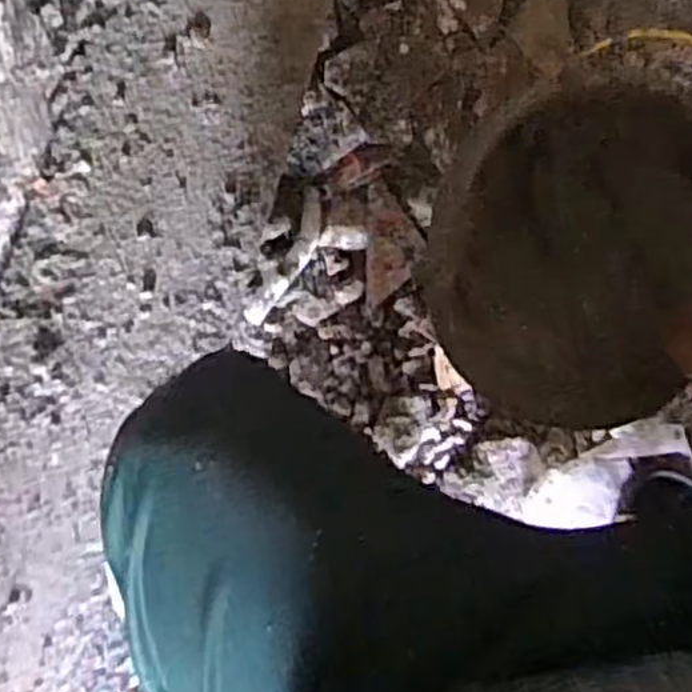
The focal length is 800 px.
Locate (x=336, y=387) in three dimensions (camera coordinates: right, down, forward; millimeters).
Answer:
(-4, 33, 843)

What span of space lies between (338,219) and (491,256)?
219mm

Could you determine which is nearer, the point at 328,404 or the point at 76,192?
the point at 76,192

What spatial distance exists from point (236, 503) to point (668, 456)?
466 mm

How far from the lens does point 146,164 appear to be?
0.759 m

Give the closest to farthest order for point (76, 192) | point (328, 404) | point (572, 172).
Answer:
point (572, 172), point (76, 192), point (328, 404)

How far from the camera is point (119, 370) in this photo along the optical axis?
0.779 metres

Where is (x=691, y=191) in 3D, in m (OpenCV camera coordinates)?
(0.282, -0.124, 0.609)

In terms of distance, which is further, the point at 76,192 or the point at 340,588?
the point at 76,192

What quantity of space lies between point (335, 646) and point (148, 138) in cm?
46.8

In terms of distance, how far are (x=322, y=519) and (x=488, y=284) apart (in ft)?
0.785

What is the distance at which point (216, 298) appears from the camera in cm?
76.3

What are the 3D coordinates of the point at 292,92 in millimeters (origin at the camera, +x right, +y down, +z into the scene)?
(-51, -242, 743)

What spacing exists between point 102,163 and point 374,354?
31.9cm

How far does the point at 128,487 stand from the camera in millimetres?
542

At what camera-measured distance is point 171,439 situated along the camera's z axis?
51.9 cm

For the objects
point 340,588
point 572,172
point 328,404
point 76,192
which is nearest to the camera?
point 340,588

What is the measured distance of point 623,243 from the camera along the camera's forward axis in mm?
670

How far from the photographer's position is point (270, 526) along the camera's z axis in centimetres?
51.9

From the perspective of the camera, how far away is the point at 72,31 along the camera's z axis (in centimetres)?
74.3

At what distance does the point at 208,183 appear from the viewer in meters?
0.756

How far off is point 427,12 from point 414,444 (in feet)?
1.462
